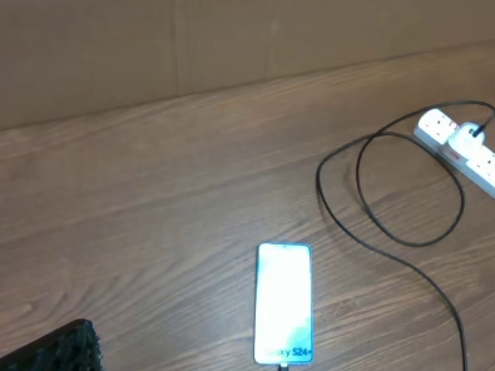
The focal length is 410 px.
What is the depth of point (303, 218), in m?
0.610
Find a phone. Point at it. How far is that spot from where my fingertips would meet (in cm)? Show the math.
Where the fingertips would meet: at (292, 341), depth ≈ 9.5 cm
Phone: at (283, 321), depth ≈ 53.5 cm
Ahead = object depth − fingertip depth = 53.5 − 9.5 = 44.0 cm
Right of the fingertips ≈ -1.6 cm
Down from the fingertips ≈ 12.9 cm
Total distance = √(ahead² + right² + down²) = √(44.0² + (-1.6)² + 12.9²) = 45.9 cm
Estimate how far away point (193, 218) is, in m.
0.577
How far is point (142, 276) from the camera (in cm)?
53.1
